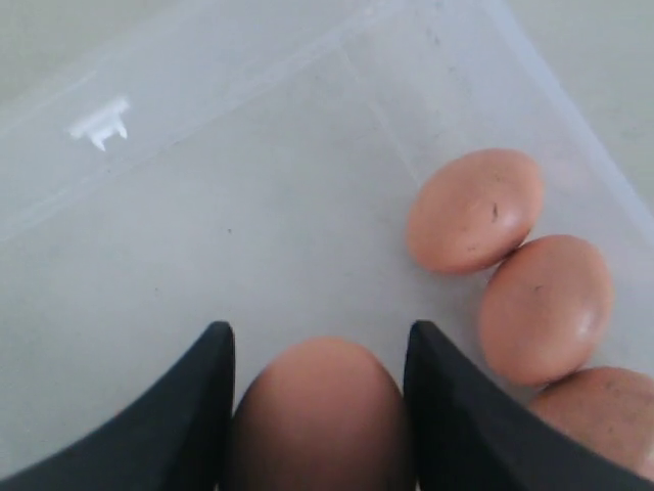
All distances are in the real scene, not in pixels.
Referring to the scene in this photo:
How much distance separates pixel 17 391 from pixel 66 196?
94 mm

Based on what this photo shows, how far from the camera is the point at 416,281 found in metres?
0.227

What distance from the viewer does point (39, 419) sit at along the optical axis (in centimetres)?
23.3

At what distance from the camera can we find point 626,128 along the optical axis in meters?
0.231

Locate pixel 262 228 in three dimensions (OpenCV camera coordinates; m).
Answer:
(-0.030, 0.002, 0.241)

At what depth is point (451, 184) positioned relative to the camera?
189 mm

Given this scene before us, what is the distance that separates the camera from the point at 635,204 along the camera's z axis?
0.224m

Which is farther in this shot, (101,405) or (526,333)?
(101,405)

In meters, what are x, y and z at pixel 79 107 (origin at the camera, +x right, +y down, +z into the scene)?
(-0.128, -0.061, 0.265)

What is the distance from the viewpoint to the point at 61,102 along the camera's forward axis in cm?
26.9

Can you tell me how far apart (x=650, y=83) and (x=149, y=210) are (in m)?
0.244

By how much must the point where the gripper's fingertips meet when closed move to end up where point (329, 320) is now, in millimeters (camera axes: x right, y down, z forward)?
(3, 11, 107)

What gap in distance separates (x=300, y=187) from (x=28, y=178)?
0.140 m

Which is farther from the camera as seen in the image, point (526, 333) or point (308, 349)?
point (526, 333)

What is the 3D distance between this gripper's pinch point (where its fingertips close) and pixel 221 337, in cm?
2.7

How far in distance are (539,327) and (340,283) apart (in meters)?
0.087

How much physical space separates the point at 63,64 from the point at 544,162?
25.3 centimetres

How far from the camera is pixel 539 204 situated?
189 millimetres

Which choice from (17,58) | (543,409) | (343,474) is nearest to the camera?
(343,474)

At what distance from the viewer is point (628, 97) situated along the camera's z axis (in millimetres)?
234

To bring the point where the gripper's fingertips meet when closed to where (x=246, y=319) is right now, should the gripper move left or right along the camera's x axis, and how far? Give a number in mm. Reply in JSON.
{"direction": "left", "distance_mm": 36}

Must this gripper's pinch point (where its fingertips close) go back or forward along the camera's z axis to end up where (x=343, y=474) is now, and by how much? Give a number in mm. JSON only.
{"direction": "back", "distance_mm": 40}

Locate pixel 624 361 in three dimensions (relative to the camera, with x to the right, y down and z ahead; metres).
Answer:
(0.123, 0.056, 0.209)

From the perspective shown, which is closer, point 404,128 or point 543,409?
point 543,409

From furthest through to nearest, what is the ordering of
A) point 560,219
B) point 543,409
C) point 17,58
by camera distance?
point 17,58
point 560,219
point 543,409

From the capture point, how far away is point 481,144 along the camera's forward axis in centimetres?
23.6

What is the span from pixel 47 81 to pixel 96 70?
28 millimetres
